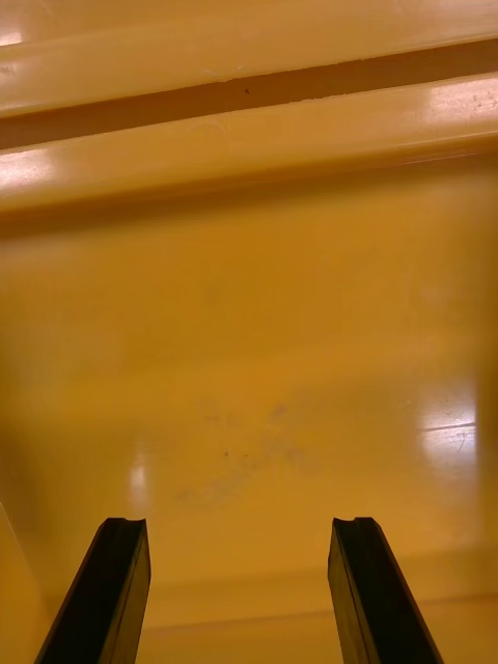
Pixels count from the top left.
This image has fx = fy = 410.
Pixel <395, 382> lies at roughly 8.2 inches from the camera.
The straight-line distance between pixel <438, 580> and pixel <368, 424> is 5.2 inches.
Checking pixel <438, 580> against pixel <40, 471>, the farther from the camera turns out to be pixel <438, 580>.
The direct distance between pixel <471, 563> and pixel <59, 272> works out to 11.6 inches.
